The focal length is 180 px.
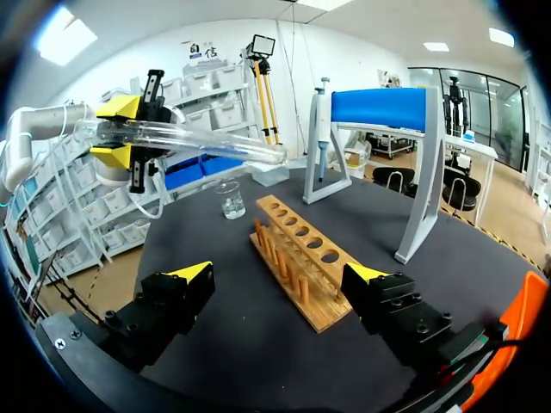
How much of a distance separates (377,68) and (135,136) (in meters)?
4.768

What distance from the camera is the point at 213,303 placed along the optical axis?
0.245m

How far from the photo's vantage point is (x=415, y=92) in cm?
17.7

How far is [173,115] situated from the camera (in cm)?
18.9

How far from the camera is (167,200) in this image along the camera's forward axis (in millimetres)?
1636

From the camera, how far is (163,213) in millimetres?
590

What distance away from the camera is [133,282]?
1.183 m

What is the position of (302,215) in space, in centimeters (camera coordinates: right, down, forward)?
(5.5, 3.5, 42.8)

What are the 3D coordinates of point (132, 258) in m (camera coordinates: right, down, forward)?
(-1.690, 0.664, 1.500)

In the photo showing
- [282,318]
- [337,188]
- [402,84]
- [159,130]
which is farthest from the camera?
[402,84]

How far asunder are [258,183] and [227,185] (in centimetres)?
19.8

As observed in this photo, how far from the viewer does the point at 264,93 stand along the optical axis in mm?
2043

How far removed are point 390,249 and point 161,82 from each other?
2.597 m

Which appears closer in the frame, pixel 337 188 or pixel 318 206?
pixel 318 206

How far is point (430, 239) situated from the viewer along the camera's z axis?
10.12 inches

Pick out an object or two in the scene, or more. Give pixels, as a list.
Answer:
- test tube [199,144]

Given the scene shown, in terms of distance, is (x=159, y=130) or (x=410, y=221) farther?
(x=410, y=221)

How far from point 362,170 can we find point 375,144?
1180 millimetres
